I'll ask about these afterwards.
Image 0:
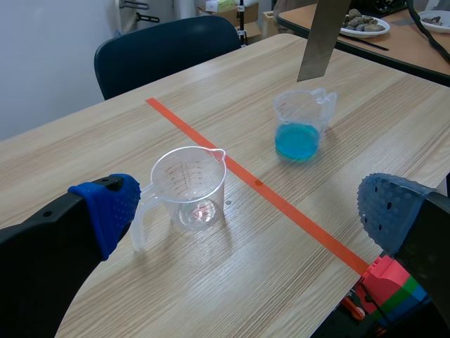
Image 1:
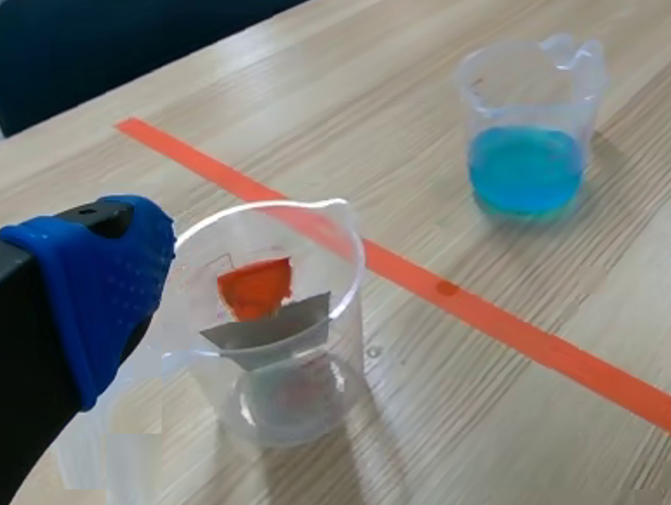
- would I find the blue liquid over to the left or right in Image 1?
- right
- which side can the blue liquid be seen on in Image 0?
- right
